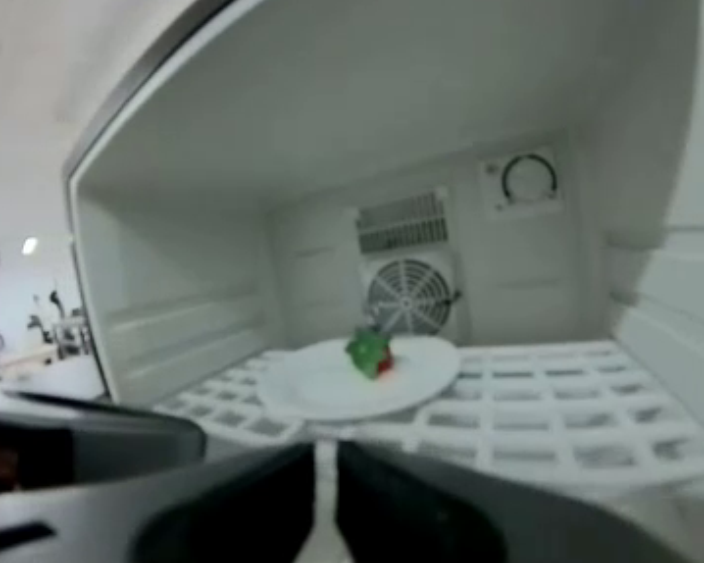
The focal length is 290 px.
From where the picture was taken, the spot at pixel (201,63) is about 10 cm away.
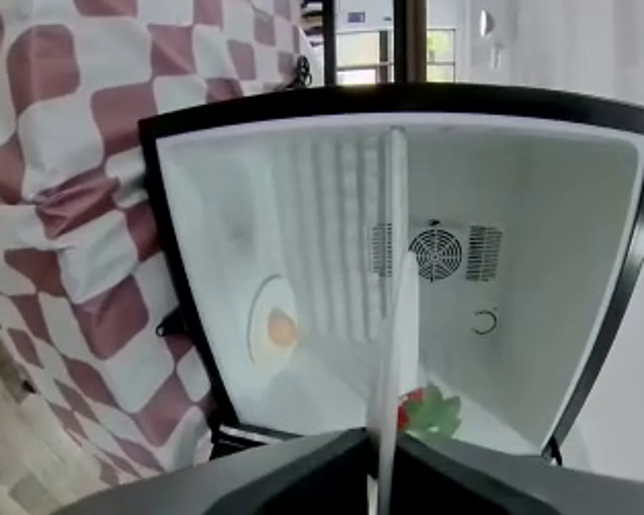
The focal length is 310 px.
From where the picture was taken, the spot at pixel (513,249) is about 40 cm away.
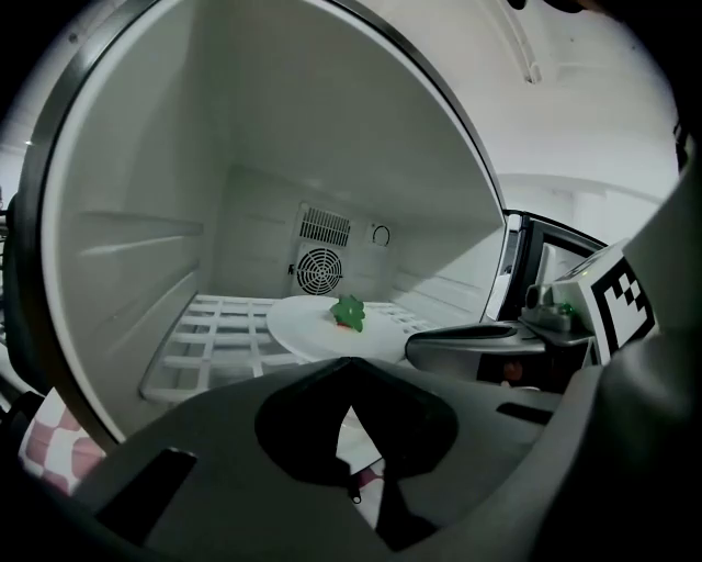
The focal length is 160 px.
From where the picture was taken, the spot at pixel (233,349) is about 11 cm away.
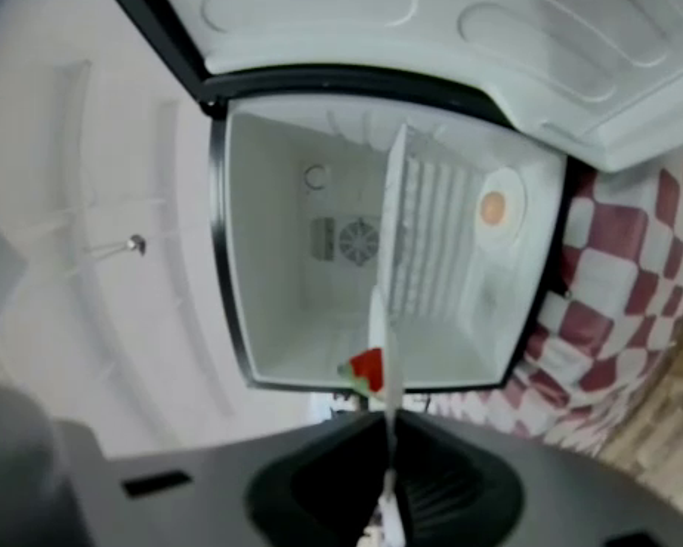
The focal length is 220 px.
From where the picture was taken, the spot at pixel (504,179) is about 30 cm away.
